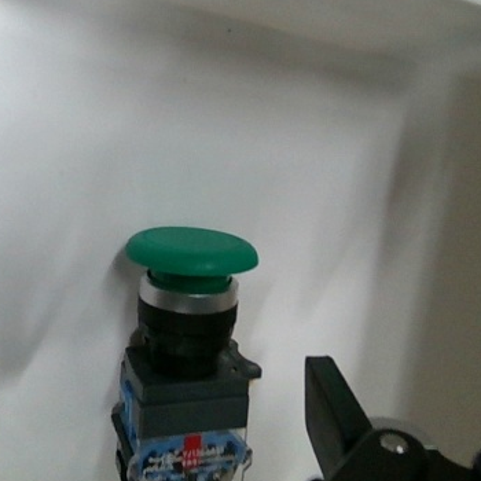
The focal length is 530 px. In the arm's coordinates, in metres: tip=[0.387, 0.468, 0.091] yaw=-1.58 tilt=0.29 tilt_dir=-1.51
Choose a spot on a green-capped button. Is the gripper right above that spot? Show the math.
Green-capped button: pixel (188, 358)
Going straight down, the gripper lands at: (148, 367)
Offset right in the picture ~ 0.010 m
Offset up in the picture ~ 0.006 m
Picture right, in the arm's axes = (cos(yaw), sin(yaw)) = (cos(-1.58), sin(-1.58)) = (-0.009, -1.000)
Picture up, in the arm's axes = (-sin(yaw), cos(yaw)) = (1.000, -0.009)
Move = offset right * picture right + offset up * picture up = 0.010 * (-0.009, -1.000) + 0.006 * (1.000, -0.009) = (0.006, -0.010) m
Target = tip + move = (0.387, 0.468) + (0.006, -0.010) = (0.393, 0.458) m
Distance to move = sqrt(0.006**2 + (-0.010)**2) = 0.012 m
Lined up (within 0.02 m)? 0.012 < 0.02, so yes
